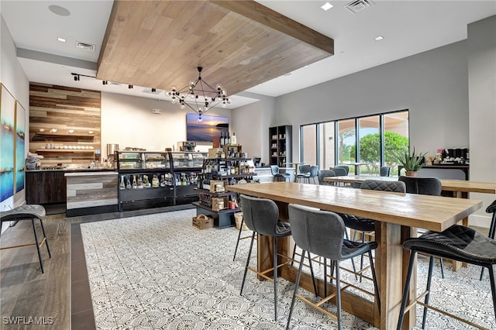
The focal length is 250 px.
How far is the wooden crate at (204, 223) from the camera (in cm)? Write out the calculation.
Opposite edges: (192, 221), (213, 221)
Physical span ≈ 38.6 cm
Span in pixels = 213 − 192 = 21 px
Depth = focal length × physical span / span in pixels = 250 × 38.6 / 21 = 459.5 cm
